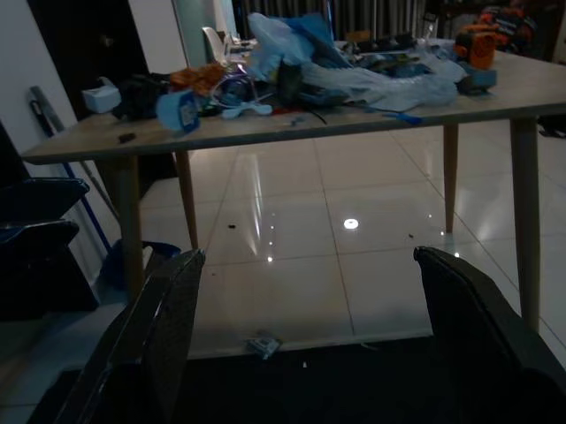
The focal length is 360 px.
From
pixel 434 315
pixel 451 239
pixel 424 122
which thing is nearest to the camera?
pixel 434 315

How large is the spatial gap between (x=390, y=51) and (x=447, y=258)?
1.091m

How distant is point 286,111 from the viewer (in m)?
0.857

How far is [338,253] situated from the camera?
1.665 metres

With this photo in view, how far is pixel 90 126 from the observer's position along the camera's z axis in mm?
948

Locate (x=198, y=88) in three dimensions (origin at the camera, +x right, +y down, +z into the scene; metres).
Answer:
(-0.211, -0.296, 0.894)

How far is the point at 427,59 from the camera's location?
85.6 centimetres

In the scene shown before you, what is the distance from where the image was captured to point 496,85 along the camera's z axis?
2.811ft

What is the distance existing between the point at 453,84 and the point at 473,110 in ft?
0.326

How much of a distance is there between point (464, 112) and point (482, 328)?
2.427ft

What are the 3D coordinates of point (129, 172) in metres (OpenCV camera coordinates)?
(-0.359, -0.081, 0.838)

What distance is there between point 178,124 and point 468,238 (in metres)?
1.385

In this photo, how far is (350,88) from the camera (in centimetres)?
82.9

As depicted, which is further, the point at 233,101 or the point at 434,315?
the point at 233,101

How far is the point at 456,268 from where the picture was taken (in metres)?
0.089

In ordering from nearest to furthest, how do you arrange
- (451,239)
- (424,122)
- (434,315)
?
(434,315) → (424,122) → (451,239)

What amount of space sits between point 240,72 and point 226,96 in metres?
0.081

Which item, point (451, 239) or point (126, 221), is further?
point (451, 239)

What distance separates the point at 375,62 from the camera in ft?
3.016

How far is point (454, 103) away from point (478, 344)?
2.657 ft

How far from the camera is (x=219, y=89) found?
88.3 centimetres

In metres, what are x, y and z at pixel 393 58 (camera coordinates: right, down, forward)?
(0.280, -0.377, 0.907)
